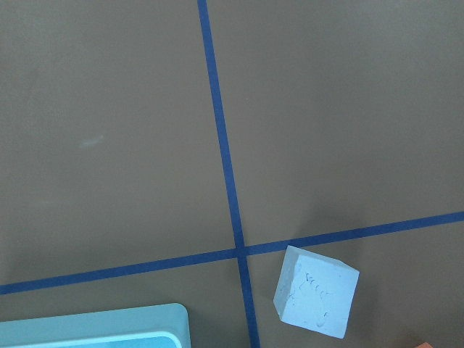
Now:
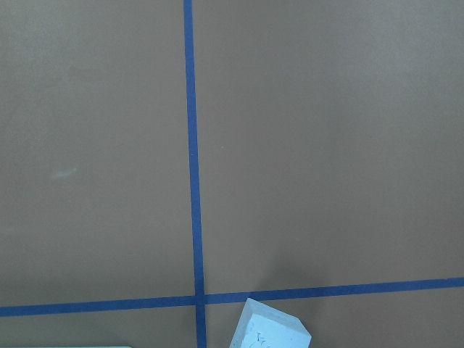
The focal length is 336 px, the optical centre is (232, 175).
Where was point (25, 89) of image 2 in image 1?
[41, 61]
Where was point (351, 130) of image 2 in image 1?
[375, 68]
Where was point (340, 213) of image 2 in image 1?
[372, 154]
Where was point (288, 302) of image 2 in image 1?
[328, 246]
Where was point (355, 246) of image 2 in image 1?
[390, 185]
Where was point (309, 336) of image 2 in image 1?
[357, 271]
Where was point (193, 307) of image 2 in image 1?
[235, 259]
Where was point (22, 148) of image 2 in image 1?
[46, 120]
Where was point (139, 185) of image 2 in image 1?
[168, 145]
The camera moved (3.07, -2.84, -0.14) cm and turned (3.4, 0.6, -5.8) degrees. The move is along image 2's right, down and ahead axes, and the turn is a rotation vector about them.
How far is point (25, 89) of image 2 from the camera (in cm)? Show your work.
Match in image 1: (41, 61)
Lens distortion: small
With the camera's turn undone = (41, 61) rotated by (-3.4, -0.6, 5.8) degrees = (52, 64)
Parallax in x = 52 - 25 = 27 px
Pixels from centre = 52 - 232 = -180 px
Depth = (focal length * move right - pixels from centre * move ahead) / parallax = (336 * 3.07 - (-180) * (-0.14)) / 27 = (1031.52 - 25.2) / 27 = 1006.32 / 27 = 37.3 cm
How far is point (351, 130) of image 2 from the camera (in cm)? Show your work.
Match in image 1: (375, 68)
Lens distortion: small
With the camera's turn undone = (375, 68) rotated by (-3.4, -0.6, 5.8) degrees = (378, 104)
Parallax in x = 378 - 351 = 27 px
Pixels from centre = 378 - 232 = 146 px
Depth = (focal length * move right - pixels from centre * move ahead) / parallax = (336 * 3.07 - 146 * (-0.14)) / 27 = (1031.52 - (-20.44)) / 27 = 1051.96 / 27 = 39.0 cm
